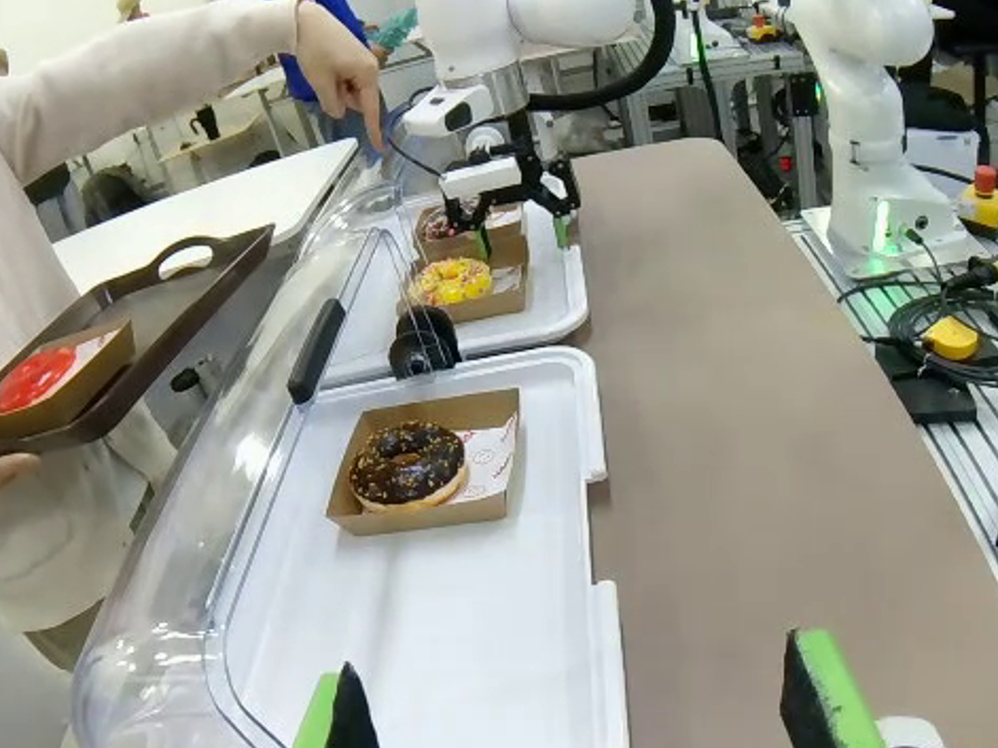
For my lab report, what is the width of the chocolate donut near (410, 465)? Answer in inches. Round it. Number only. 4
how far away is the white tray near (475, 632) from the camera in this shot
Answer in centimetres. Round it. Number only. 48
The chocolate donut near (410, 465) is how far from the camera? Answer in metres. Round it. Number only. 0.59
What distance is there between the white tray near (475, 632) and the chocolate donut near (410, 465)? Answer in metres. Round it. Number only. 0.16
